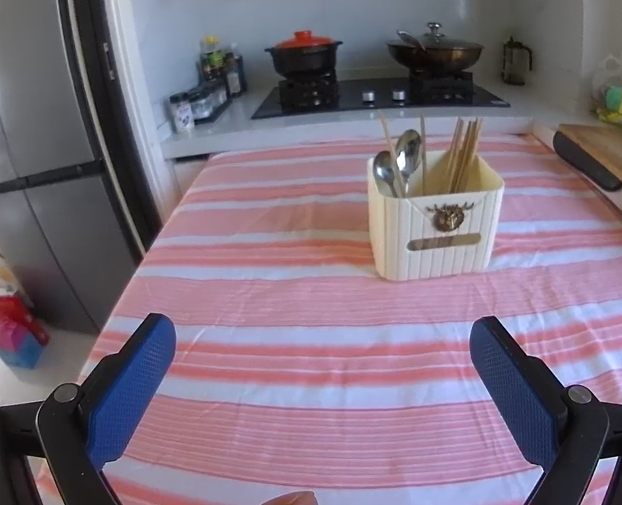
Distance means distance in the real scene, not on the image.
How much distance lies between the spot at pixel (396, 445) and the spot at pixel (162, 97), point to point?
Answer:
roughly 0.990 m
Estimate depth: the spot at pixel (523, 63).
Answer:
roughly 1.025 m
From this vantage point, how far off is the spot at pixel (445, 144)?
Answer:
roughly 0.783 m
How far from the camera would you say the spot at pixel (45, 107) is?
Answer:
roughly 0.753 m
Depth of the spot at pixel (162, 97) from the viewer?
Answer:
roughly 0.876 m
